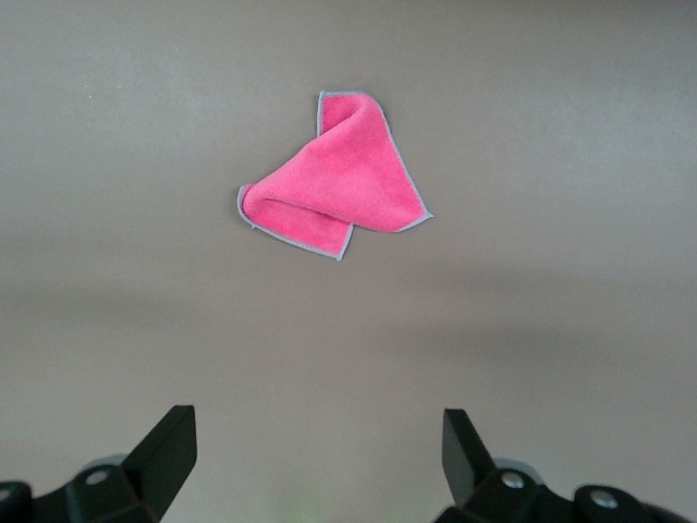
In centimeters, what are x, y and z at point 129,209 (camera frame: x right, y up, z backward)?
(-28.9, 7.0, -54.5)

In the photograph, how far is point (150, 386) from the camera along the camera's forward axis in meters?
0.601

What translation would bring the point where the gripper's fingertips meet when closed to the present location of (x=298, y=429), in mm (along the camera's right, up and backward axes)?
(-66, -186, -456)

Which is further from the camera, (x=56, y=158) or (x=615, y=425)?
(x=615, y=425)

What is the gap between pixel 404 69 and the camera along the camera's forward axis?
1.675ft

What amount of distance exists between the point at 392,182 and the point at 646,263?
36.4cm

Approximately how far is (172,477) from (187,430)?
0.016 meters

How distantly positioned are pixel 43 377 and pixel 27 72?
408mm

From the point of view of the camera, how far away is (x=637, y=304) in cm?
58.0

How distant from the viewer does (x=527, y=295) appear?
0.575 m

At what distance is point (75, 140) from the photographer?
52.5 cm

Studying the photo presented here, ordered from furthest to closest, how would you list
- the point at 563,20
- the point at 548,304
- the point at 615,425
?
the point at 615,425, the point at 548,304, the point at 563,20

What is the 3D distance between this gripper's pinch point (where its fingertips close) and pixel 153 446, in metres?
0.064

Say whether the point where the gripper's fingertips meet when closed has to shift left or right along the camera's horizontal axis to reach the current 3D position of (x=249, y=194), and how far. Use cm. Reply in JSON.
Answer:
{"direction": "left", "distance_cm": 11.7}

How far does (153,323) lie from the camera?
580 mm

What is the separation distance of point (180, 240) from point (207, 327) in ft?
0.411

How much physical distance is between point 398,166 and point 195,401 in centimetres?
43.7

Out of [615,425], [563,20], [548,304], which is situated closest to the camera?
[563,20]

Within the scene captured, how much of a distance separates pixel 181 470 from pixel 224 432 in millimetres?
531

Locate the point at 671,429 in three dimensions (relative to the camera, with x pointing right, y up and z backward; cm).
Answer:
(47.9, -24.9, -62.5)

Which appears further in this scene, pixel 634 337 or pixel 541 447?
pixel 541 447

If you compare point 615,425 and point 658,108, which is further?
point 615,425

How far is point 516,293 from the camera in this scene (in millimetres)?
575

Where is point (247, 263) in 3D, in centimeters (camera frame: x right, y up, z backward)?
(-13.8, 0.0, -56.3)

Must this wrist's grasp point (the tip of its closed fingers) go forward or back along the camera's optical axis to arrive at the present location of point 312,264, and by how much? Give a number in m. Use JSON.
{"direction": "forward", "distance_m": 0.400}

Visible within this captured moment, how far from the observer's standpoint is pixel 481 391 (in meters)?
0.607

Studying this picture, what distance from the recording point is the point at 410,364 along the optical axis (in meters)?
0.597
